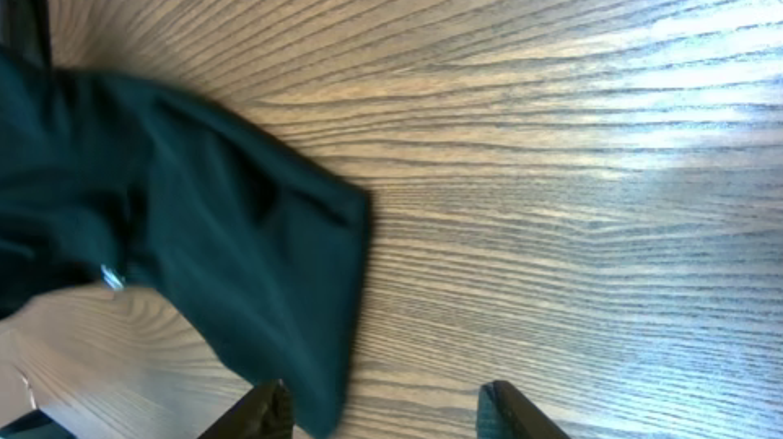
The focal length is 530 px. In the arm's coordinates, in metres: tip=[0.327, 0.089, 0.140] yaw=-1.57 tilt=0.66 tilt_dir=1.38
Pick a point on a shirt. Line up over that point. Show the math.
Shirt: at (160, 202)
Spot straight below the gripper: (614, 211)
Gap right in the picture: about -0.322 m
Gap up in the picture: about -0.054 m
Picture right, in the arm's axes = (cos(yaw), sin(yaw)) = (cos(-1.57), sin(-1.57)) = (0.001, -1.000)
Picture up, in the arm's axes = (-sin(yaw), cos(yaw)) = (1.000, 0.001)
Move = gap right * picture right + gap up * picture up = -0.322 * (0.001, -1.000) + (-0.054) * (1.000, 0.001) = (-0.054, 0.322) m
New position = tip + move = (0.327, 0.089) + (-0.054, 0.322) = (0.273, 0.411) m
Length of the move = sqrt((-0.054)^2 + 0.322^2) = 0.326 m
Already lined up (within 0.02 m)? 0.326 >= 0.02, so no
